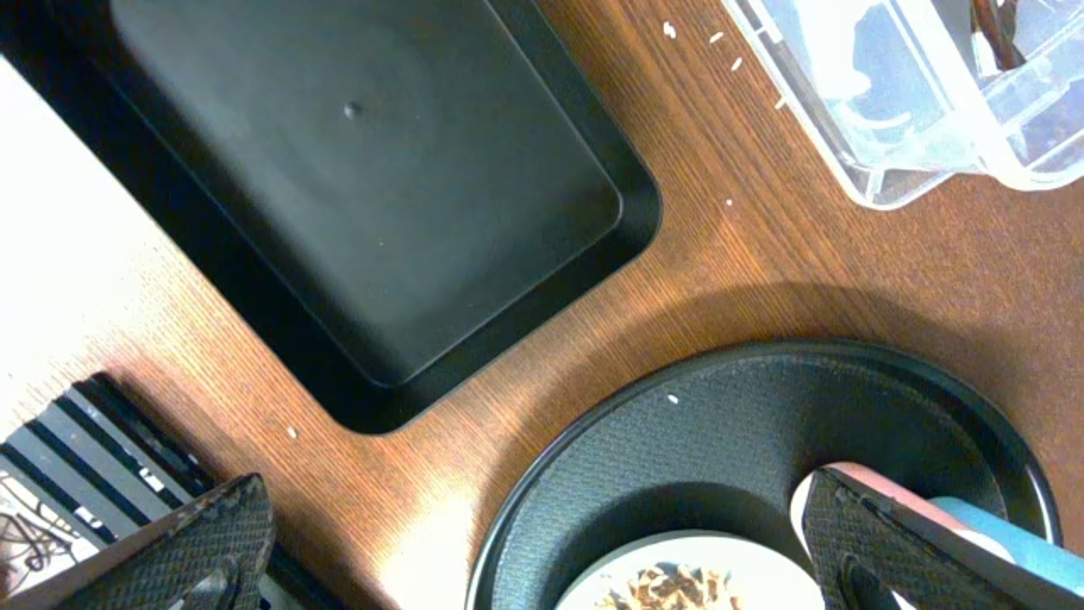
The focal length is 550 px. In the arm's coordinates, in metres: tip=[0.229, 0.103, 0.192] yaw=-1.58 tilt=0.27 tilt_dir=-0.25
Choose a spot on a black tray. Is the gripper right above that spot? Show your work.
Black tray: pixel (664, 465)
Spot straight below the gripper: (518, 295)
Gap right in the picture ≈ 0.086 m
Gap up in the picture ≈ -0.102 m
Picture right, in the arm's axes = (cos(yaw), sin(yaw)) = (cos(-1.58), sin(-1.58)) = (-0.009, -1.000)
Picture up, in the arm's axes = (-sin(yaw), cos(yaw)) = (1.000, -0.009)
Move = gap right × picture right + gap up × picture up = 0.086 × (-0.009, -1.000) + (-0.102) × (1.000, -0.009) = (-0.103, -0.085) m
Goal = tip + move = (0.229, 0.103) + (-0.103, -0.085) = (0.126, 0.018) m
Length of the move = √((-0.103)² + (-0.085)²) = 0.134 m
Lined up (within 0.02 m)? 0.134 ≥ 0.02, so no
